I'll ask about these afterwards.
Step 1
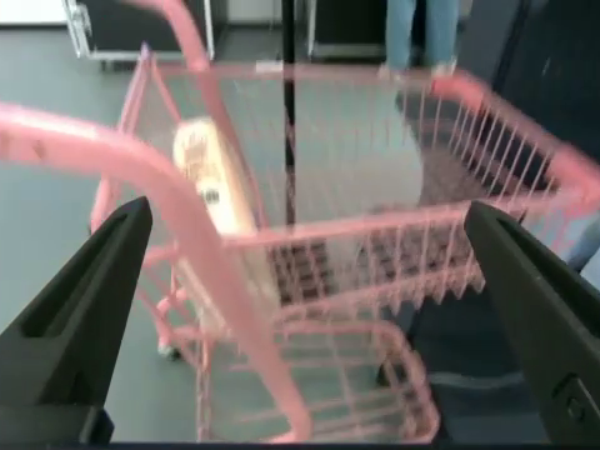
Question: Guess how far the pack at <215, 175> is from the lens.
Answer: 0.39 m.

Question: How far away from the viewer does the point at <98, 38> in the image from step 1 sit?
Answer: 2.09 m.

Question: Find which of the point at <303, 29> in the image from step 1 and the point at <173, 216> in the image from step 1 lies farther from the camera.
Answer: The point at <303, 29> in the image from step 1.

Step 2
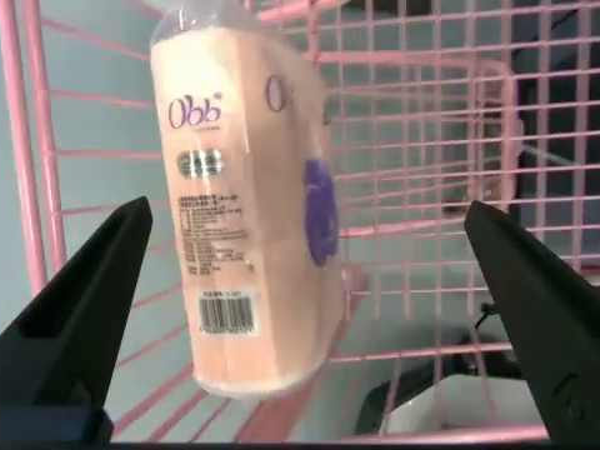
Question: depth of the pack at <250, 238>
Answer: 0.21 m.

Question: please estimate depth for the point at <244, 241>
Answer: 0.21 m.

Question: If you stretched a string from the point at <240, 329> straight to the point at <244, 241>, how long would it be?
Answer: 0.05 m.

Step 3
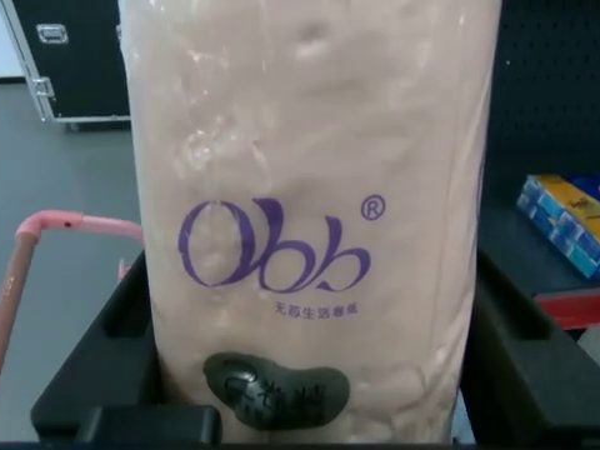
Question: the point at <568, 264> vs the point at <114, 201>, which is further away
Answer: The point at <114, 201>.

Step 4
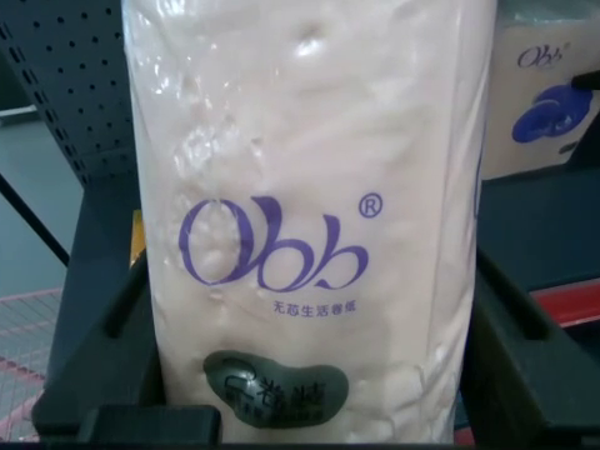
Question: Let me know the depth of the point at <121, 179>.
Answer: 0.56 m.

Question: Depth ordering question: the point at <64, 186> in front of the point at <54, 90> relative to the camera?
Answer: No.

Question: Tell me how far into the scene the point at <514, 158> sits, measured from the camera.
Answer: 0.48 m.

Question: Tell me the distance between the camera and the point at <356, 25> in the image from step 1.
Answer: 2.33 m.

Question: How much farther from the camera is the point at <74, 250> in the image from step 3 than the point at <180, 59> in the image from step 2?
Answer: 1.54 m.

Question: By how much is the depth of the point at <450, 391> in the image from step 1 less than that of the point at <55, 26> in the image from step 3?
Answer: 0.90 m.

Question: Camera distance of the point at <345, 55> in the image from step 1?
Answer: 2.45 m.

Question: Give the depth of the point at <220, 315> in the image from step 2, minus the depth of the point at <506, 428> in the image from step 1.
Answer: -0.60 m.

